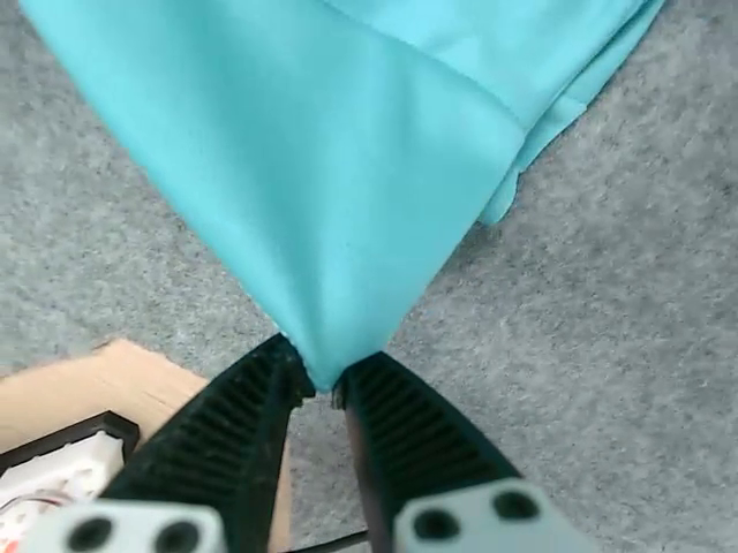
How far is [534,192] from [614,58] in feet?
0.143

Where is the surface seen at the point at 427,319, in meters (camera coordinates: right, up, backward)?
(0.023, -0.018, -0.188)

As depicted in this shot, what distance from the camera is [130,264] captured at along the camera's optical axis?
0.180 m

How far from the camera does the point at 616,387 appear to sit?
200mm

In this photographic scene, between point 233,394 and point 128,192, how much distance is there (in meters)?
0.097

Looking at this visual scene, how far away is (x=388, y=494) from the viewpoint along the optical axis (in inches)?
3.27

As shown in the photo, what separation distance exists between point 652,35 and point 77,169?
0.178 metres

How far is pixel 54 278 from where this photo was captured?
0.597 feet

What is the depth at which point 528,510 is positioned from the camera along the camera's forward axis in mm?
77

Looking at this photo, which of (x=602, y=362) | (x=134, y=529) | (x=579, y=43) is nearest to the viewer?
(x=134, y=529)

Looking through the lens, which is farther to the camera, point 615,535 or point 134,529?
point 615,535

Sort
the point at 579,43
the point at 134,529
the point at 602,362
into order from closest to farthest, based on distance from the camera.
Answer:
the point at 134,529, the point at 579,43, the point at 602,362

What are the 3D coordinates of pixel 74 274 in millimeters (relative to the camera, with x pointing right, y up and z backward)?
(-100, -1, -182)

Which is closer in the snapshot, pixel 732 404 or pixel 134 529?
pixel 134 529

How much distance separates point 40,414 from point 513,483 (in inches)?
7.73

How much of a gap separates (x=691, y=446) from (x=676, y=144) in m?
0.126

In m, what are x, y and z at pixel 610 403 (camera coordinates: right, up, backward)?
(0.096, -0.052, -0.203)

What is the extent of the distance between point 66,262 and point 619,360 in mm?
200

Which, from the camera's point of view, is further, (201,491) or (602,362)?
(602,362)

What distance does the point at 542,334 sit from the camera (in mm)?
191

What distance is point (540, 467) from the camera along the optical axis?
0.708 feet

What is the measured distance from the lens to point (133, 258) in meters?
0.179

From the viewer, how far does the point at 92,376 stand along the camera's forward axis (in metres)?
0.199
